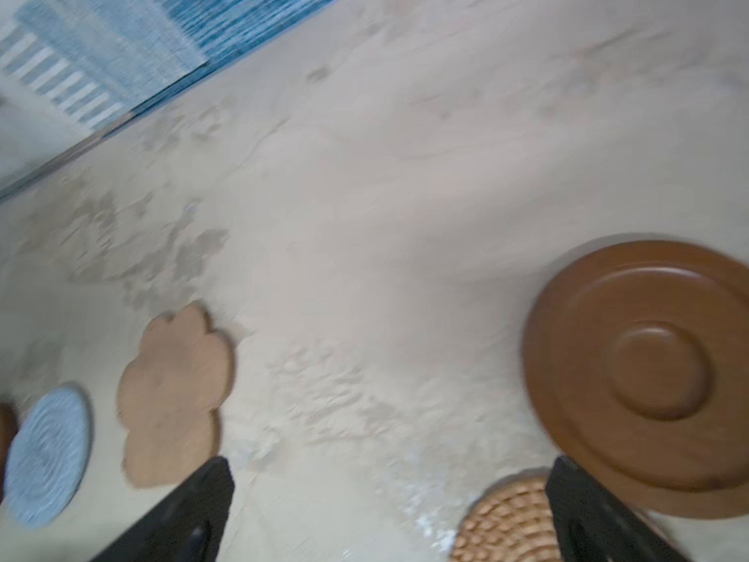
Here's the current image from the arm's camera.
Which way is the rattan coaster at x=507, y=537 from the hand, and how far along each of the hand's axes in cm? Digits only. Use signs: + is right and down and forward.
5.6, 7.8, 2.8
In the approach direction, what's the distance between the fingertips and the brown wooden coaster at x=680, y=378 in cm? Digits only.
5.2
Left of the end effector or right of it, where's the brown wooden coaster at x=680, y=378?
right
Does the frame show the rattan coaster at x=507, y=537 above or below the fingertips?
below
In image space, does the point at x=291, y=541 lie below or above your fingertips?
below
